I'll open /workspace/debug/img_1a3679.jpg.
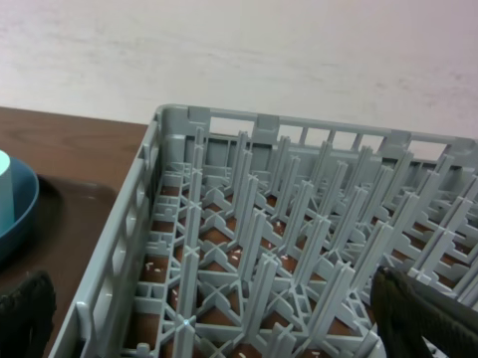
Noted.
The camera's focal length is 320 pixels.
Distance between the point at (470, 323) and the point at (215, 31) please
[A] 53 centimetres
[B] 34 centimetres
A
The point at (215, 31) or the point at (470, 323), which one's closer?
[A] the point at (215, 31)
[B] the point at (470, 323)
B
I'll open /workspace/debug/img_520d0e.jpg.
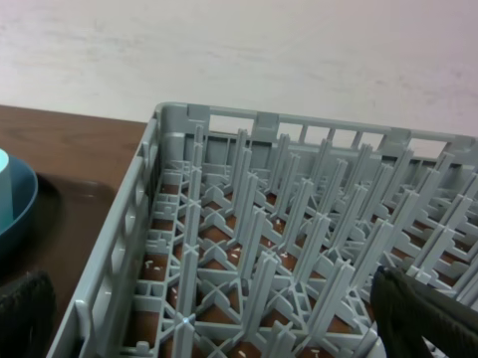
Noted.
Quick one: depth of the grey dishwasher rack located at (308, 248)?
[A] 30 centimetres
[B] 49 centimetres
A
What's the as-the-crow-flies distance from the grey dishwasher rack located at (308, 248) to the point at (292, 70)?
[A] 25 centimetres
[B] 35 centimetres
B
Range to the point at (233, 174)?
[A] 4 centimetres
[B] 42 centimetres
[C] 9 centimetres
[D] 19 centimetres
B
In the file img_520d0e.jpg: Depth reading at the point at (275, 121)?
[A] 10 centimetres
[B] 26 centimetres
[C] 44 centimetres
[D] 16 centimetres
C
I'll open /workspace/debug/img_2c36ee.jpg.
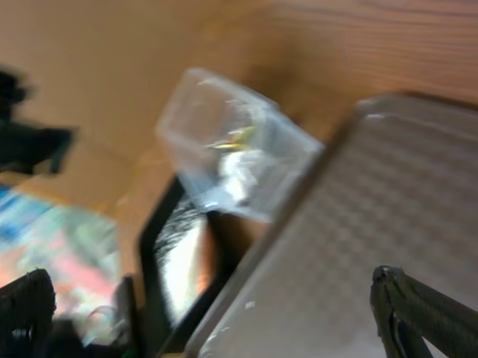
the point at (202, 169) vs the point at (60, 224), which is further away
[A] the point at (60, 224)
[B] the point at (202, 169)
A
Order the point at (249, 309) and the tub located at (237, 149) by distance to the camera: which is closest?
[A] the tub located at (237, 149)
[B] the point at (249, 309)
B
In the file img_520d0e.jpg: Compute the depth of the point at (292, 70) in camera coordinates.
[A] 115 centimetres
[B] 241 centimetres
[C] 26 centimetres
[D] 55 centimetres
D
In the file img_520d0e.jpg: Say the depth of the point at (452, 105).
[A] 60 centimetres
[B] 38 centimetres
A
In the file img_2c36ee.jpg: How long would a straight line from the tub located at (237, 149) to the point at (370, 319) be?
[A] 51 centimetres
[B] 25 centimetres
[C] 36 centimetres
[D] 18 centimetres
B
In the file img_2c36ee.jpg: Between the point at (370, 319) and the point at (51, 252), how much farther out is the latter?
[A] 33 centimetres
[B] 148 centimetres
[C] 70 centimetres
C
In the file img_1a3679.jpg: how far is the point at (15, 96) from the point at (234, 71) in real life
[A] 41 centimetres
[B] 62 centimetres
A
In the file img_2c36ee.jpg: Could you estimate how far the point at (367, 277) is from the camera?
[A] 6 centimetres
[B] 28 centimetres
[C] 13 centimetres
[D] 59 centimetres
B
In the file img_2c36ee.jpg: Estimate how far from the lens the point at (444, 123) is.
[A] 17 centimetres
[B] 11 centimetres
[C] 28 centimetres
C
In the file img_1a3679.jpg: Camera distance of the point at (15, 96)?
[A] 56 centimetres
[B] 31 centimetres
A
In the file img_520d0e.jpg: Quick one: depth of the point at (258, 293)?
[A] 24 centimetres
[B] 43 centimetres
A
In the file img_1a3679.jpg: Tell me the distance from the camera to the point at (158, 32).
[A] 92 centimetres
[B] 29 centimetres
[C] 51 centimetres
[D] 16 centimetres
C
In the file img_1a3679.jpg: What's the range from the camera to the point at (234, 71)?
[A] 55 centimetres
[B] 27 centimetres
A
